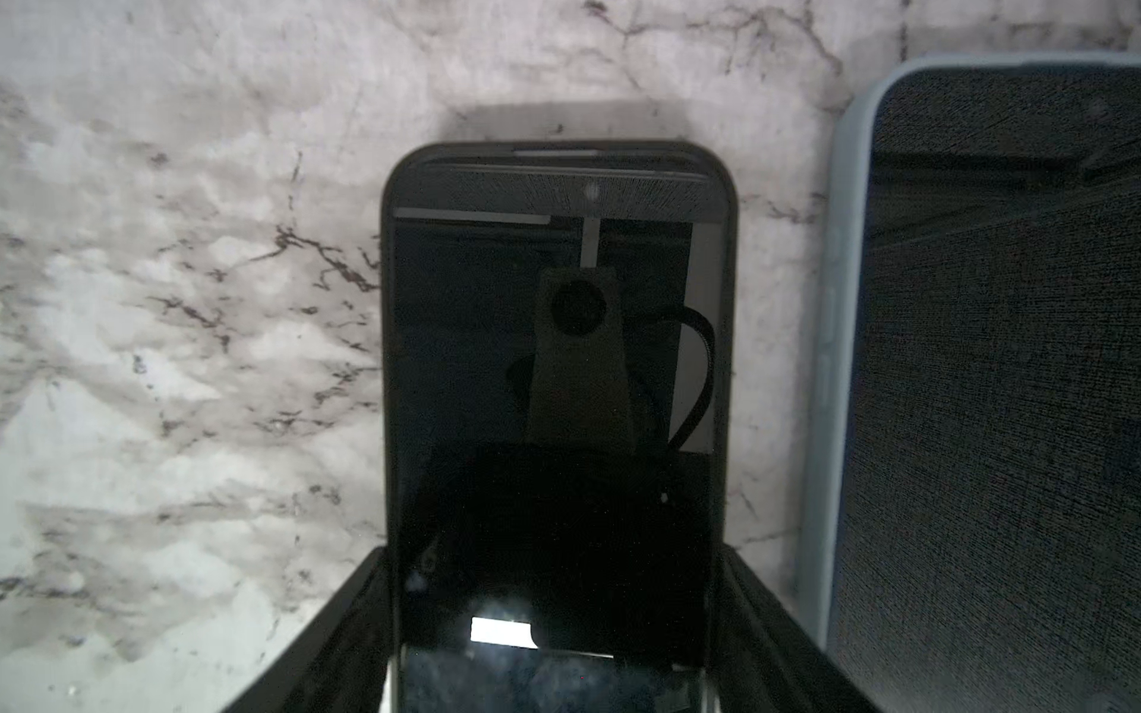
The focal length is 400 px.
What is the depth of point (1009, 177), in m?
0.08
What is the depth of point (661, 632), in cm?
8.6
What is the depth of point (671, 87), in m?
0.09
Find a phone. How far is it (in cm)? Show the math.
Pixel: (596, 573)
Edge pixels: (386, 427), (727, 427)
Apparent span = 727 - 386 = 341 px
Actual span: about 7.3 cm
Distance from the camera = focal length * actual span / apparent span = 400 * 7.3 / 341 = 8.6 cm
